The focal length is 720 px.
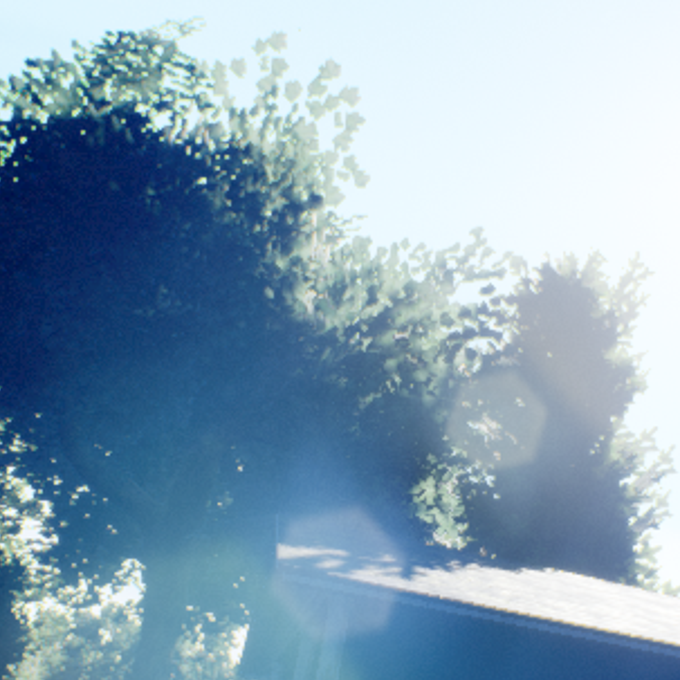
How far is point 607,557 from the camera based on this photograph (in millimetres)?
19469

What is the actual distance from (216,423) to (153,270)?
1026cm

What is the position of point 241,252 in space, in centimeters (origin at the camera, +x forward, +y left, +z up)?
(2815, 344, 289)

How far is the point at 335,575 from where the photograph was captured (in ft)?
20.8

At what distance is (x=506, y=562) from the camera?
39.9ft

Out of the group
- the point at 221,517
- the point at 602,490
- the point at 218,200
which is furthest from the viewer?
the point at 218,200

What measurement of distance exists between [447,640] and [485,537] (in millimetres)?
13305

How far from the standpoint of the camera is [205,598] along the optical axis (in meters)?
37.9

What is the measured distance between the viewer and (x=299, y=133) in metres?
30.5

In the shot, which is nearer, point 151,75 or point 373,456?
point 373,456

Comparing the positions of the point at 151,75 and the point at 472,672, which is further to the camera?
the point at 151,75

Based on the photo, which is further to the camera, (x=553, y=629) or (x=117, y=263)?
(x=117, y=263)

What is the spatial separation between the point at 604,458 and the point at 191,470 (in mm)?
15421

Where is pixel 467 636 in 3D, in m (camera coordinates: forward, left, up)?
(7.94, -1.51, -3.52)

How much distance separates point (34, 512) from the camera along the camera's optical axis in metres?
47.4

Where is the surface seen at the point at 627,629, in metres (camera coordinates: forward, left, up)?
(6.72, -2.97, -2.98)

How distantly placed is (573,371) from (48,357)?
17.9 metres

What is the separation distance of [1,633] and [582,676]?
18291mm

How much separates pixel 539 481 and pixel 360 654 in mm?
11851

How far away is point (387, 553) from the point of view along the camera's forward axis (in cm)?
925

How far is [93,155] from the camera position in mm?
24718

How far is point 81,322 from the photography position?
2316 cm

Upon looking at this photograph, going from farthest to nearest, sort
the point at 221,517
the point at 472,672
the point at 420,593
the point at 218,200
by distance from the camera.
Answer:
the point at 218,200 > the point at 221,517 > the point at 472,672 > the point at 420,593
